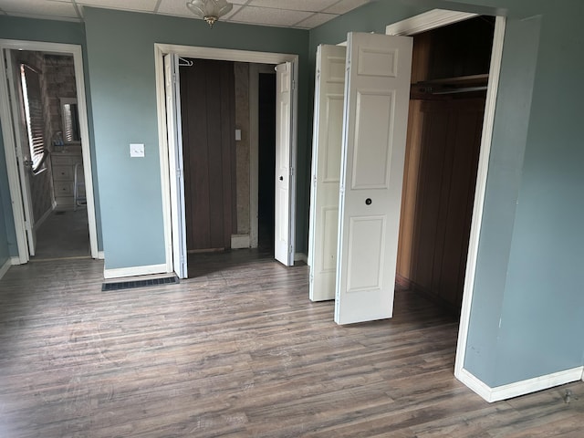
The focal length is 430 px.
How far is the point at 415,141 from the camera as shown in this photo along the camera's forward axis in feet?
13.3

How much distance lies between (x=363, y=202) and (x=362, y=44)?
44.5 inches

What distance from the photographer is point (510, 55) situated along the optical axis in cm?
225

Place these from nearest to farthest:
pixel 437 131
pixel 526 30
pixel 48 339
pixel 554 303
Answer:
pixel 526 30 < pixel 554 303 < pixel 48 339 < pixel 437 131

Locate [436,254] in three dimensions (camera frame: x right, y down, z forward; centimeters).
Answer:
(132, 32, 388)

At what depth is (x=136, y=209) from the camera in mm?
4301

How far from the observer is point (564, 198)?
7.84 feet

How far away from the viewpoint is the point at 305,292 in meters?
4.12

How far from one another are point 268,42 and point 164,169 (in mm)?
1718

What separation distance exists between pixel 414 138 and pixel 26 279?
4.11 metres

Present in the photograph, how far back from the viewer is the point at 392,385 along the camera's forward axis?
2.69 metres

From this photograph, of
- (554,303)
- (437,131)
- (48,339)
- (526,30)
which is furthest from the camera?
(437,131)

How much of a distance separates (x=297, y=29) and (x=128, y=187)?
2433 millimetres

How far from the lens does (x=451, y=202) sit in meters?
3.67

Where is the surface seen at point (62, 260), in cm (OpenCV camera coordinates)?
(-265, 48, 491)

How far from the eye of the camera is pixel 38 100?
7.11m

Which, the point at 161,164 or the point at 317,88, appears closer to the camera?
the point at 317,88

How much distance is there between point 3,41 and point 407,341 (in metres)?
4.81

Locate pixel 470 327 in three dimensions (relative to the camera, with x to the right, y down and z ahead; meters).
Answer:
(1.11, 0.67, 2.65)

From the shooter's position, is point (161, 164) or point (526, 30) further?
point (161, 164)

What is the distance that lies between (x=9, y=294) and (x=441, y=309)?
13.0 feet

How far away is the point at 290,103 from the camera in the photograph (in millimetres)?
4516

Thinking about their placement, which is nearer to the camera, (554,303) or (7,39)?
(554,303)
